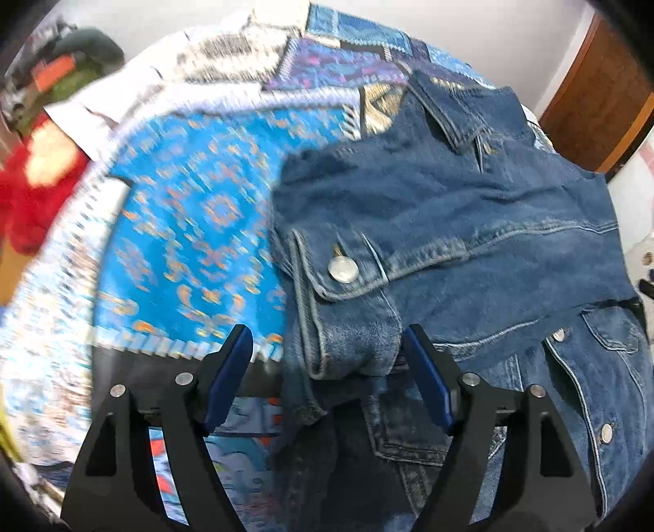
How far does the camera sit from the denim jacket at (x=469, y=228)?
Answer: 6.5 inches.
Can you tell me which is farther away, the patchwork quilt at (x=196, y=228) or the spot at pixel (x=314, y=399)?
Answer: The patchwork quilt at (x=196, y=228).
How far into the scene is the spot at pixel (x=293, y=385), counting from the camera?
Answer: 5.3 inches.
